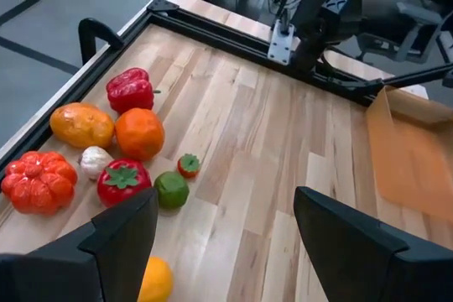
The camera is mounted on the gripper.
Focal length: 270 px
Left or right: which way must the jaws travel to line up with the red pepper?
left
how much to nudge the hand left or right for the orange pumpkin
20.2 cm to the left
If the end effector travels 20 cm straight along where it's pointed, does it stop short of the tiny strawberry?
yes
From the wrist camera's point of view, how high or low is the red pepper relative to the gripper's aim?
0.5 cm up
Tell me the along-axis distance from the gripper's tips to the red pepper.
approx. 33.3 cm
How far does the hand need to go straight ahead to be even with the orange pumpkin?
approx. 18.4 cm
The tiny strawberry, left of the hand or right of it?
left
